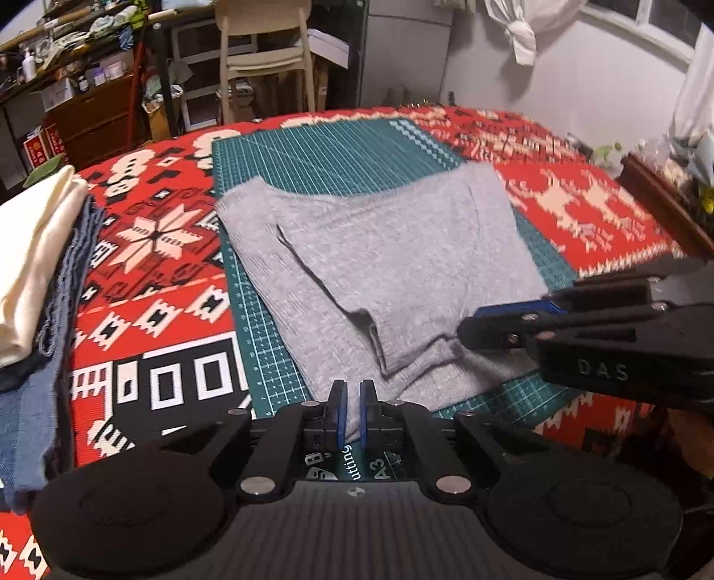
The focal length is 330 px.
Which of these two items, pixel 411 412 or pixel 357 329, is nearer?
pixel 411 412

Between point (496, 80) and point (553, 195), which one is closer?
point (553, 195)

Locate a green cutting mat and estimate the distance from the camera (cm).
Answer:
(330, 152), 36.7 cm

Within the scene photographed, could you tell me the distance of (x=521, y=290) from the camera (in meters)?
0.226

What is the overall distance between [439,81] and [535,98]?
0.592 meters

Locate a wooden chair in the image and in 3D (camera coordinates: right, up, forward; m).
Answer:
(263, 58), at (-0.373, 1.000, 0.993)

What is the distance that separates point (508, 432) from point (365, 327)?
12.6 cm

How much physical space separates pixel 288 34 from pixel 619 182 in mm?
1584

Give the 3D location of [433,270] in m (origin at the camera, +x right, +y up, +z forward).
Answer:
(0.052, 0.029, 0.226)

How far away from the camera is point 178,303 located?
0.221 meters

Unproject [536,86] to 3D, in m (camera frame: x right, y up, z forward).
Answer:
(0.810, 1.028, 1.096)

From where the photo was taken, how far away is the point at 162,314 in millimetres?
214

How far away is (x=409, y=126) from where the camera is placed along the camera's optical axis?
0.439 m

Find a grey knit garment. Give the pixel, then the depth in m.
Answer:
[393,250], 0.238 m

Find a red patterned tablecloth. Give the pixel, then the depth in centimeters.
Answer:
[156, 268], 24.0 centimeters

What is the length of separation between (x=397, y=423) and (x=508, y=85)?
1.762 metres

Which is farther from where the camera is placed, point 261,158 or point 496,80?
point 496,80

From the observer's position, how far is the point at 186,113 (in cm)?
140.5

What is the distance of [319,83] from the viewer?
139.8cm

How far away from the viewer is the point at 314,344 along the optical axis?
192mm

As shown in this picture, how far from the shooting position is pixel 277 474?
0.207 feet
